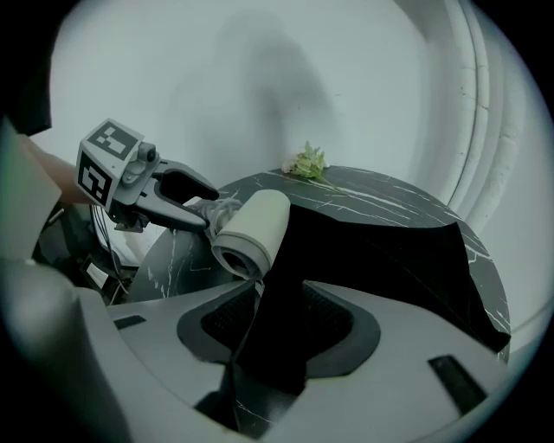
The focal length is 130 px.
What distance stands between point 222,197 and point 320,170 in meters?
0.316

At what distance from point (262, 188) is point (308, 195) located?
0.457 feet

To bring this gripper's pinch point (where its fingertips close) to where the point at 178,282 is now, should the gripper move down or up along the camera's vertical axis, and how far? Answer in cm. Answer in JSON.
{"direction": "down", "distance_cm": 3.8}

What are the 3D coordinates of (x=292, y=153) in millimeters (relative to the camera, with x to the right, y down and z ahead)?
(58, -257, 472)

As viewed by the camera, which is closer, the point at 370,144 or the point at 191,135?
the point at 191,135

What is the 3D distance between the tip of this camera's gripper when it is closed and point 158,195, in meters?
0.164

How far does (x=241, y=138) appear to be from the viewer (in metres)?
0.428

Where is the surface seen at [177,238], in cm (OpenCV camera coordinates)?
(-20.1, 3.7, 22.7)

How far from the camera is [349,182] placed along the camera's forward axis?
361mm

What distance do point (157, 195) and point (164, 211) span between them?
0.078 feet

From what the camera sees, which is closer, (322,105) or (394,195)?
(394,195)

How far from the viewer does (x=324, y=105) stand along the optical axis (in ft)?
1.243

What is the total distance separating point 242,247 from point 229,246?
0.043 feet

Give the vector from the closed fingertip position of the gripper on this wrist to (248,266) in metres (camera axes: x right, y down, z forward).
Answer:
(-0.022, -0.005, 0.022)

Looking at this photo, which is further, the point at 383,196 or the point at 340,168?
the point at 340,168

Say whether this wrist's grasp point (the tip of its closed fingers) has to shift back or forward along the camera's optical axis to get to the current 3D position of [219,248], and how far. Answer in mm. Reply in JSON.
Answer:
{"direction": "forward", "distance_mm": 20}

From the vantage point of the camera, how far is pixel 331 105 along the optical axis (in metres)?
0.378

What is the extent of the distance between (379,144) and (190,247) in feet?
2.561

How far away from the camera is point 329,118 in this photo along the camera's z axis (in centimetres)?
40.5

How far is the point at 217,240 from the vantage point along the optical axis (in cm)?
12.6

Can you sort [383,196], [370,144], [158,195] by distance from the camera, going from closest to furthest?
1. [158,195]
2. [383,196]
3. [370,144]

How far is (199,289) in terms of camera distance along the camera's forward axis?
0.481 feet

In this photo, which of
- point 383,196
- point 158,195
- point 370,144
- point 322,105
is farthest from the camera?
point 370,144

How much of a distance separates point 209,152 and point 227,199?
25.5cm

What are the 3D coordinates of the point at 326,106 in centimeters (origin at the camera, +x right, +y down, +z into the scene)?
(18.6, -42.2, 38.1)

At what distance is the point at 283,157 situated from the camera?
0.488 meters

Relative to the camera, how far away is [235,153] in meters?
0.456
